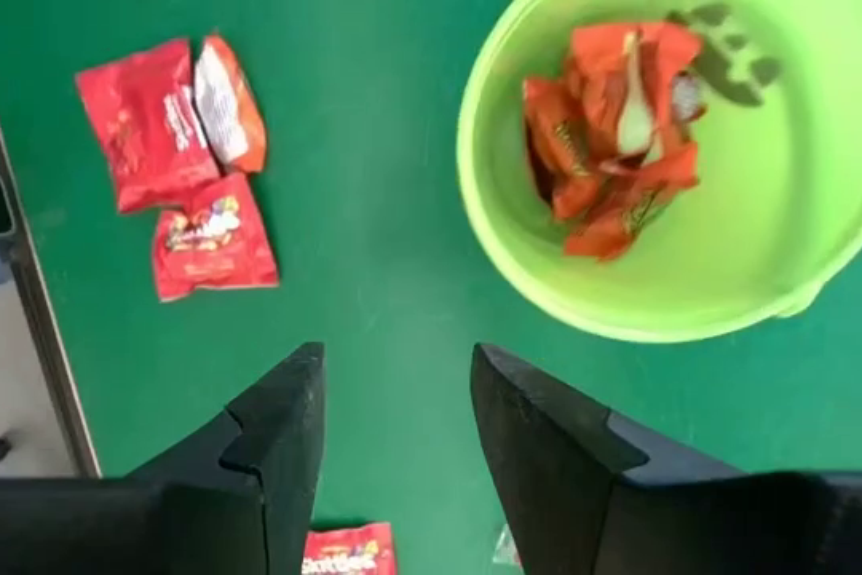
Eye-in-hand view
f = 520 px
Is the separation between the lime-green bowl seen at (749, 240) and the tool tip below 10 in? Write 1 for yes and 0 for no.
1

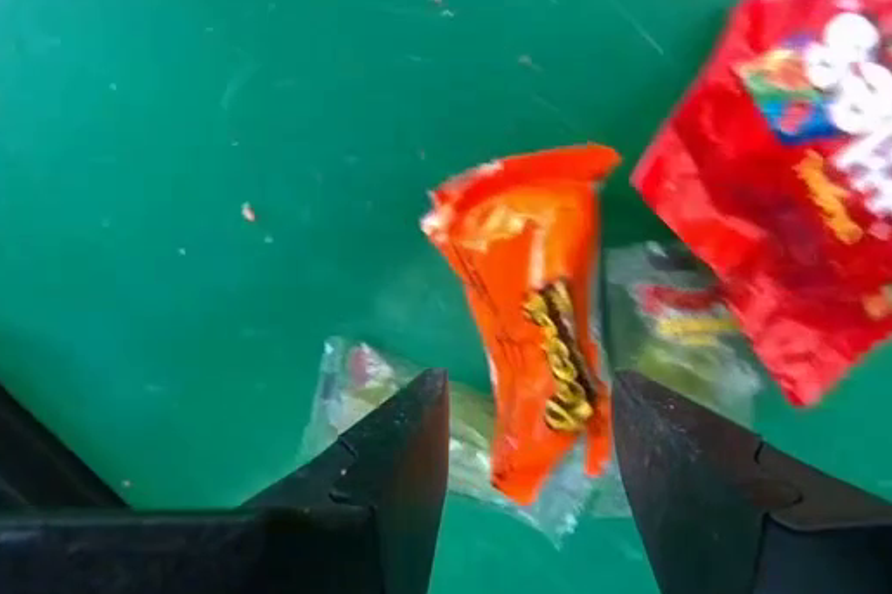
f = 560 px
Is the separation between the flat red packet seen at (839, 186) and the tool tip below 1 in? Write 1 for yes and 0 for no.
0

